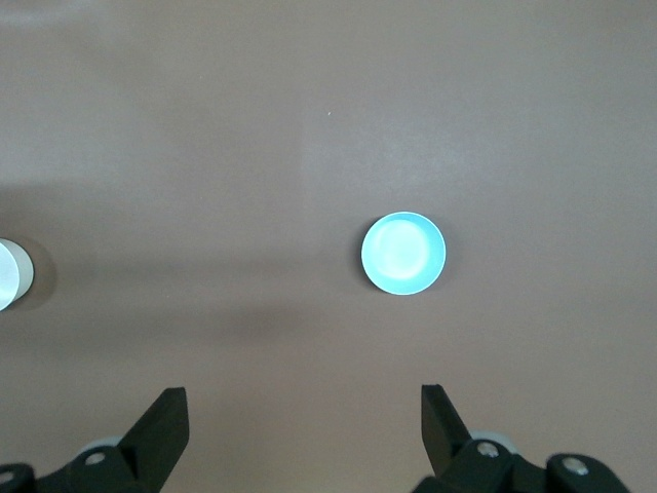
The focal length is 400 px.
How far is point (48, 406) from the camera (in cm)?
65.1
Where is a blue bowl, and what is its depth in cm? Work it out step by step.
Location: (404, 252)
Edge pixels: (361, 253), (446, 253)
Apparent size = 446 - 361 = 85 px
Actual size ≈ 12.2 cm
Distance = focal length * actual size / apparent size = 400 * 12.2 / 85 = 57.4 cm
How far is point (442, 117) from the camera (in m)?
0.591
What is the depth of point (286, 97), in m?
0.593
